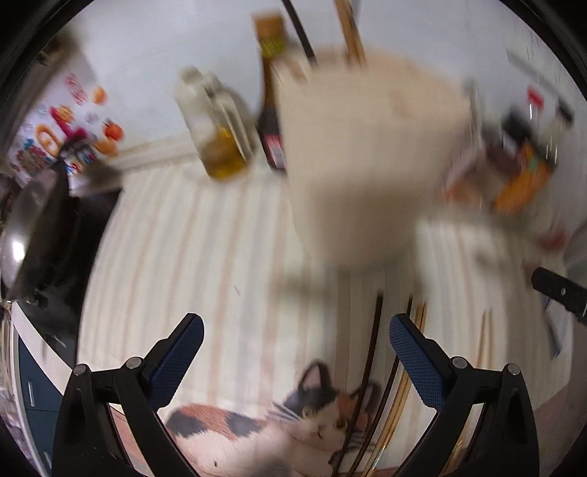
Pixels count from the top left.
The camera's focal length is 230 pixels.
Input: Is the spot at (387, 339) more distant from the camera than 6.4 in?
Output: yes
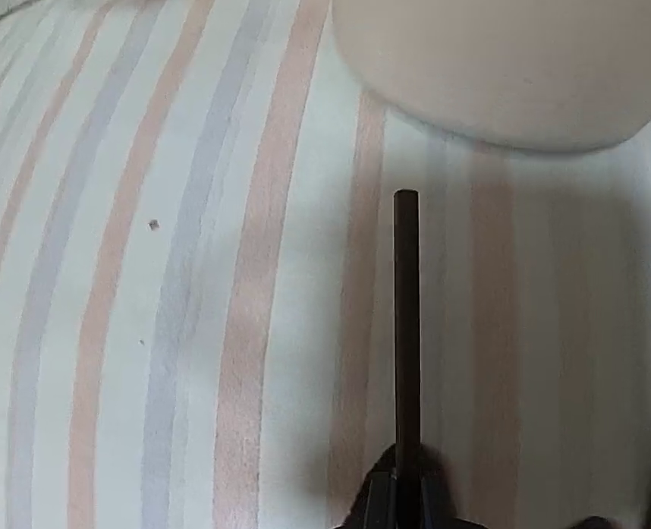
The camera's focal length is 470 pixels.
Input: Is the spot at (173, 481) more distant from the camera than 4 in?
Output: yes
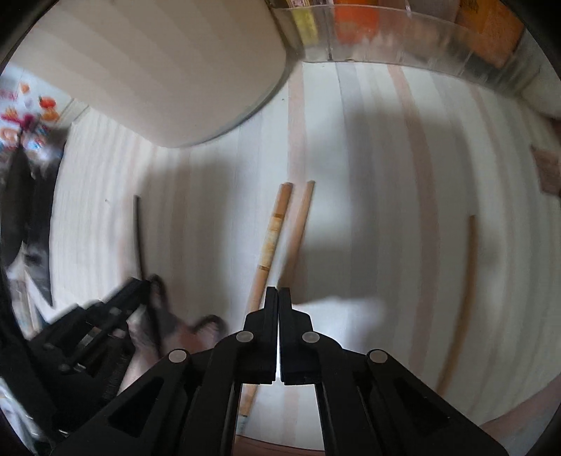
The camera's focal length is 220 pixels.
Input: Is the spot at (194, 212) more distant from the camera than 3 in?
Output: yes
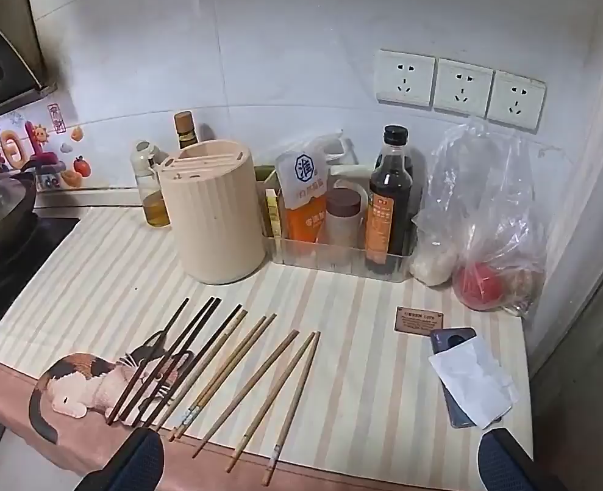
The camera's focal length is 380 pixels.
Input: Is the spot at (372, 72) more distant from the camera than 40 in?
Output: no
